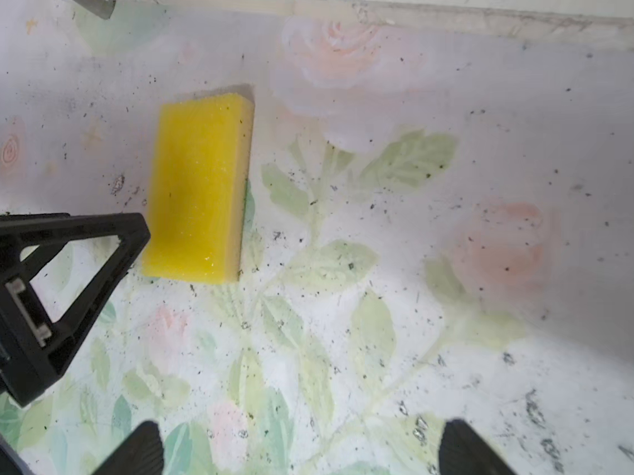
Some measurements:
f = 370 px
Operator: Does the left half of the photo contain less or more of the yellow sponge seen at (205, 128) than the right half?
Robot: More.
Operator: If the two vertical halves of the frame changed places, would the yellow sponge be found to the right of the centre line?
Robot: Yes.
